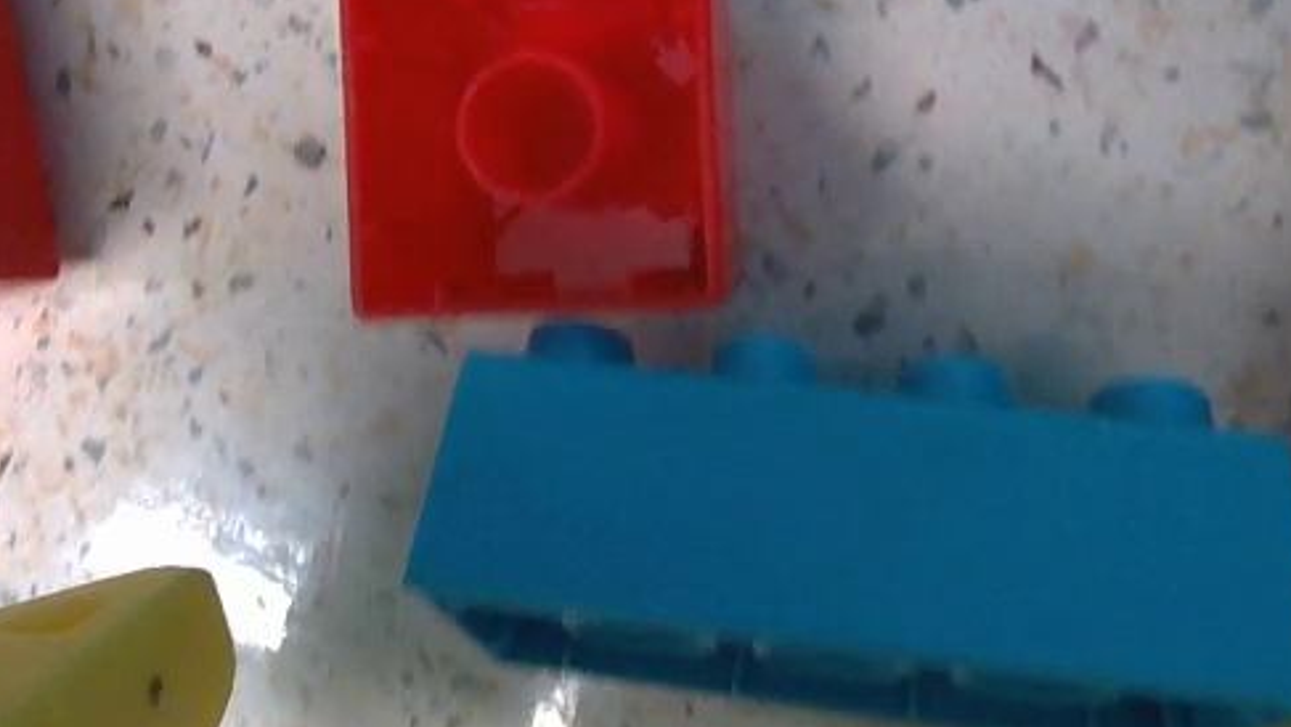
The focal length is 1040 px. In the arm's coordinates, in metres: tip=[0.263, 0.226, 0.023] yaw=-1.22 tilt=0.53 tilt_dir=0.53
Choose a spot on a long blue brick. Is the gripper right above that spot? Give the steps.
Long blue brick: pixel (862, 555)
Where the gripper would land: (709, 617)
Error right in the picture ≈ 0.013 m
Error up in the picture ≈ 0.010 m
Picture right, in the arm's axes = (cos(yaw), sin(yaw)) = (cos(-1.22), sin(-1.22)) = (0.344, -0.939)
Picture up, in the arm's axes = (-sin(yaw), cos(yaw)) = (0.939, 0.344)
Move = error right · picture right + error up · picture up = 0.013 · (0.344, -0.939) + 0.010 · (0.939, 0.344) = (0.014, -0.009) m
New position = tip + move = (0.263, 0.226) + (0.014, -0.009) = (0.277, 0.217) m
Distance to move = √(0.014² + (-0.009)²) = 0.017 m
Lined up (within 0.02 m)? 0.017 < 0.02, so yes
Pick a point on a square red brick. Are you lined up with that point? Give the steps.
Square red brick: pixel (536, 118)
Where the gripper would land: (709, 617)
Error right in the picture ≈ -0.015 m
Error up in the picture ≈ 0.045 m
Picture right, in the arm's axes = (cos(yaw), sin(yaw)) = (cos(-1.22), sin(-1.22)) = (0.344, -0.939)
Picture up, in the arm's axes = (-sin(yaw), cos(yaw)) = (0.939, 0.344)
Move = error right · picture right + error up · picture up = -0.015 · (0.344, -0.939) + 0.045 · (0.939, 0.344) = (0.037, 0.030) m
New position = tip + move = (0.263, 0.226) + (0.037, 0.030) = (0.300, 0.256) m
Distance to move = √(0.037² + 0.030²) = 0.048 m
Lined up (within 0.02 m)? 0.048 ≥ 0.02, so no
